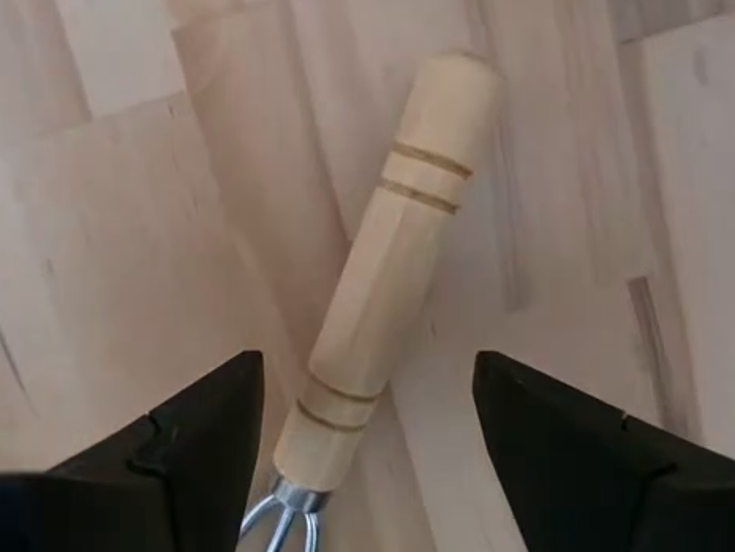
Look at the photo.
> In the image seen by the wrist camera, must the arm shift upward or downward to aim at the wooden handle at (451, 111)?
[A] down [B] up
B
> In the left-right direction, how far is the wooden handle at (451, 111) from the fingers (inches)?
Right 0.5 inches.
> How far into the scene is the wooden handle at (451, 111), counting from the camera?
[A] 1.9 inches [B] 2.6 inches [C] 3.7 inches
C
